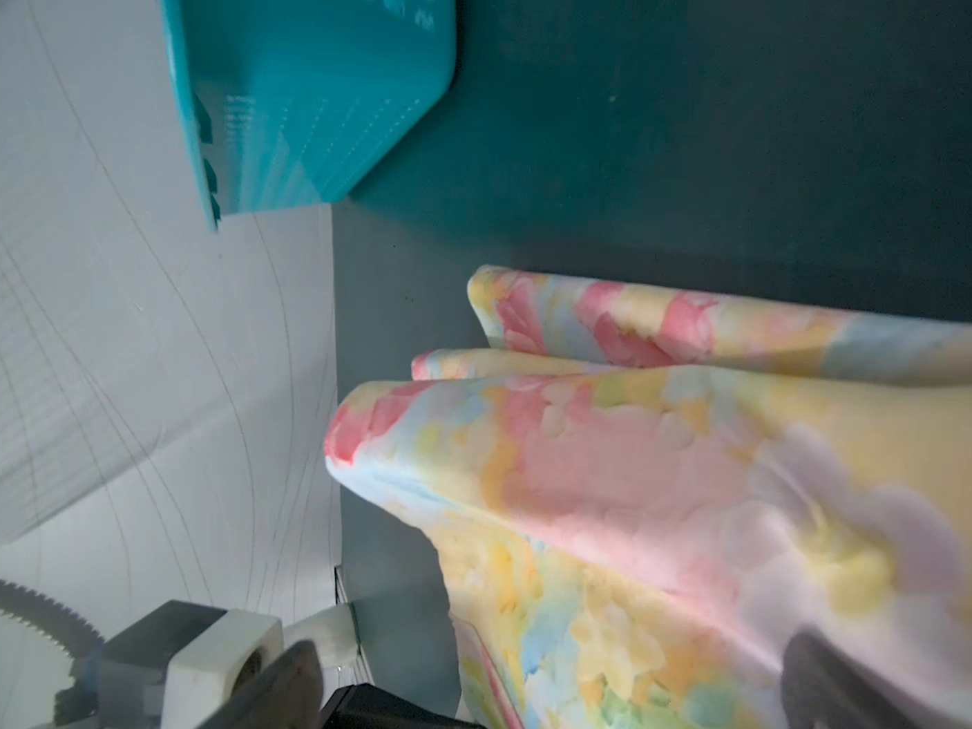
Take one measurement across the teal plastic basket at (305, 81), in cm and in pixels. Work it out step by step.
Physical span ≈ 11.0 cm
Edges: (179, 110), (426, 110)
Apparent span = 426 - 179 = 247 px
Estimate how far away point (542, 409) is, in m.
0.124
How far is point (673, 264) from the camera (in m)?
0.124
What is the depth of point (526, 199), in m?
0.182
